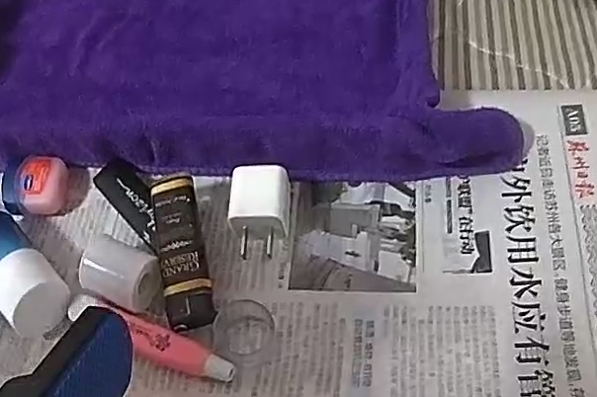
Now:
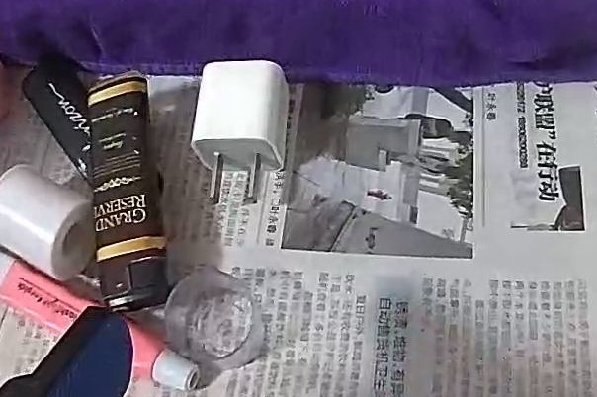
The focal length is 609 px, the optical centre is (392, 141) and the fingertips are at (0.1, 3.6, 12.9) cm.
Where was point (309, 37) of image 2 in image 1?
[302, 150]
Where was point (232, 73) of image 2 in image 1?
[252, 174]
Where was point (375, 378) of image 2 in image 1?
[352, 369]
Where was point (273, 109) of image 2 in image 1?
[281, 198]
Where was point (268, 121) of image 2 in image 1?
[278, 206]
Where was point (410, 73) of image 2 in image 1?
[371, 174]
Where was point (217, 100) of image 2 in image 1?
[243, 192]
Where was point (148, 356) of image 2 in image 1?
[200, 358]
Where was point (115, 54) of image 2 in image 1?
[164, 161]
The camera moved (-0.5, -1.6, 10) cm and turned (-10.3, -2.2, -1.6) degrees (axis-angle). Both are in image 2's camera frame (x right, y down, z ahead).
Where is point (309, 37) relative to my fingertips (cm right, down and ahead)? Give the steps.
Match in image 1: (302, 150)
Lens distortion: too large to triangulate
Depth: about 19.6 cm
Right of the camera = (x - centre x) * depth / focal length = (309 - 392) * 19.6 / 609 = -2.7 cm
Down from the camera = (y - centre y) * depth / focal length = (37 - 141) * 19.6 / 609 = -3.3 cm
Offset = (right, down, depth) - fingertips = (-2.7, -3.3, 19.6) - (0.1, 3.6, 12.9) = (-2.8, -6.9, 6.7) cm
Between the fingers? no
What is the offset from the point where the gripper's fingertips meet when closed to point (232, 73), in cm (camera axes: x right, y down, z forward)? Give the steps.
Match in image 1: (252, 174)
Lens distortion: small
Corrected for the turn = (252, 174) rotated by (10.3, 2.2, 1.6) degrees = (276, 61)
Parallax in x = 276 - 232 = 44 px
Pixels from centre = 276 - 392 = -116 px
Depth = (focal length * move right - pixels from centre * move ahead) / parallax = (609 * (-0.5) - (-116) * 10) / 44 = (-304.5 - (-1160)) / 44 = 855.5 / 44 = 19.4 cm
Right of the camera: about -5.3 cm
Down from the camera: about -2.2 cm
Offset = (right, down, depth) - fingertips = (-5.3, -2.2, 19.4) - (0.1, 3.6, 12.9) = (-5.4, -5.8, 6.5) cm
Between the fingers? no
